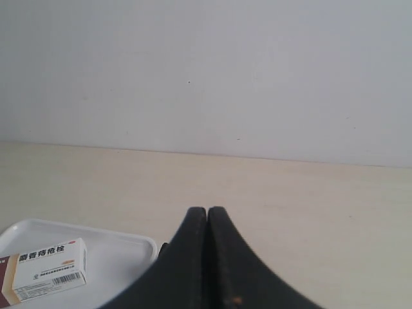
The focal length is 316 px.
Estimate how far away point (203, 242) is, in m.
0.092
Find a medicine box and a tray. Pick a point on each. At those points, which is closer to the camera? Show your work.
Medicine box: pixel (45, 271), depth ≈ 42.1 cm
Tray: pixel (123, 251), depth ≈ 47.0 cm
Depths: 42.1 < 47.0
Closer to the camera: medicine box
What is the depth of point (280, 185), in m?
0.561
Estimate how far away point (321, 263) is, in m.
0.426
